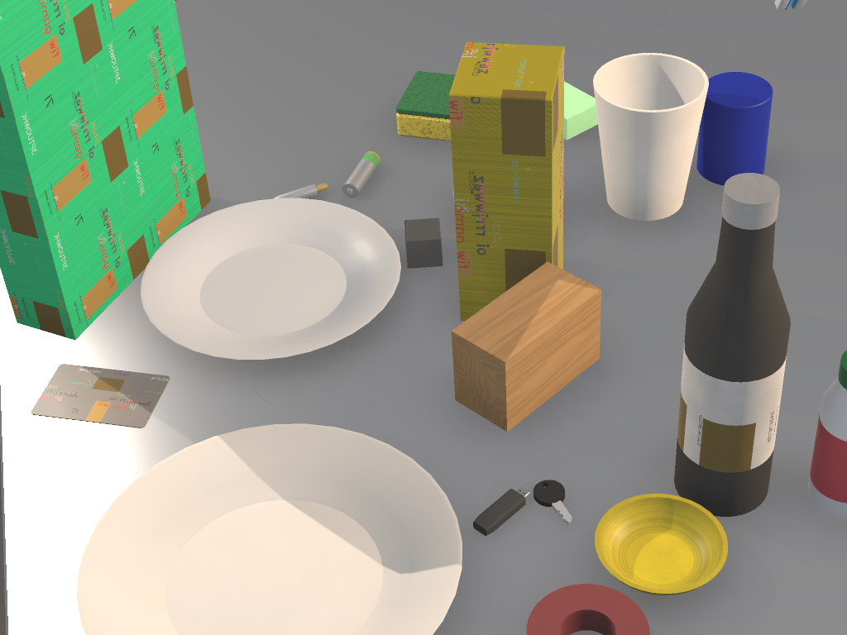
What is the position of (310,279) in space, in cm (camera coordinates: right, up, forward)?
(-8.7, 2.9, 113.5)

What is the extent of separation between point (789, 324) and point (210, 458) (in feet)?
1.247

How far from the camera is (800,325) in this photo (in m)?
1.068

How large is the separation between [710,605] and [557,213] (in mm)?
313

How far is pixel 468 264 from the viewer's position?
105.7cm

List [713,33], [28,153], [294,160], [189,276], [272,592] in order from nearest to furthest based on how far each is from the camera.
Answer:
[272,592]
[28,153]
[189,276]
[294,160]
[713,33]

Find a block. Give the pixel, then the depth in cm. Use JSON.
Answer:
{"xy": [526, 345], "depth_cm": 97.2}

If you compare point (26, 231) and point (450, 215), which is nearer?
point (26, 231)

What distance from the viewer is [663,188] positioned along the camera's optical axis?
3.780ft

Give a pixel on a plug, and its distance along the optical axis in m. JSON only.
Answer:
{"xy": [304, 192], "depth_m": 1.218}

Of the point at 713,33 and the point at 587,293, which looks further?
the point at 713,33

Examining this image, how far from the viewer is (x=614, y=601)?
2.824ft

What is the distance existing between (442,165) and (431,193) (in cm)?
4.2

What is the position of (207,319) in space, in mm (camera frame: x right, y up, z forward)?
(-162, -2, 1103)

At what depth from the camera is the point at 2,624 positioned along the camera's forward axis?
1806 millimetres

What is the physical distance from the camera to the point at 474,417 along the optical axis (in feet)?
3.324

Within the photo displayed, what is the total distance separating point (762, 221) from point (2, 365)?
1.883 feet

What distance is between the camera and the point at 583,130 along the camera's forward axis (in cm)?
127.9

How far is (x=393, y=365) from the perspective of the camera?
1.059 m
